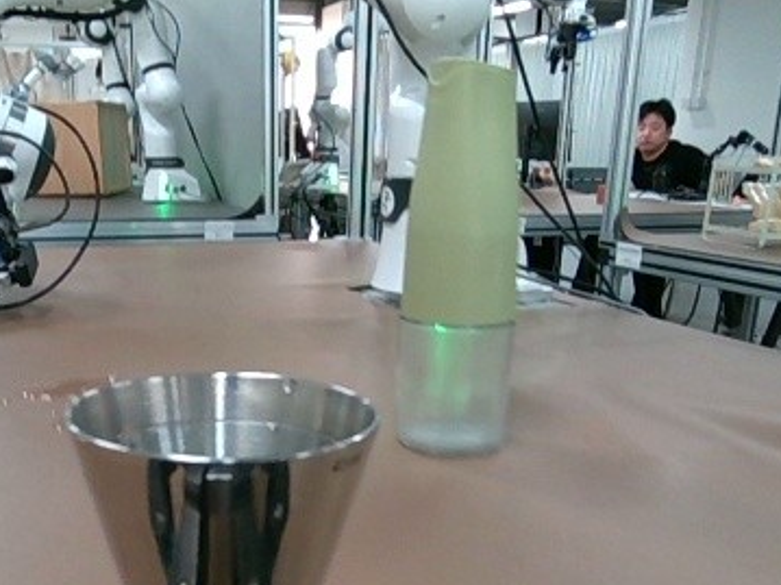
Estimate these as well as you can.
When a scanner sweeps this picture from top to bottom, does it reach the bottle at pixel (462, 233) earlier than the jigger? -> Yes
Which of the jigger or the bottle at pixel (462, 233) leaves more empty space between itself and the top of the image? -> The jigger
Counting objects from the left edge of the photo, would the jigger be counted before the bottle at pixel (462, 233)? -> Yes
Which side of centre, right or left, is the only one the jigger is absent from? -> Right
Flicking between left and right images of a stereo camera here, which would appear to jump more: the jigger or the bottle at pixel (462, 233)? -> The jigger
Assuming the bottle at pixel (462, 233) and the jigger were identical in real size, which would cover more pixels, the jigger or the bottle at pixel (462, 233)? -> The jigger
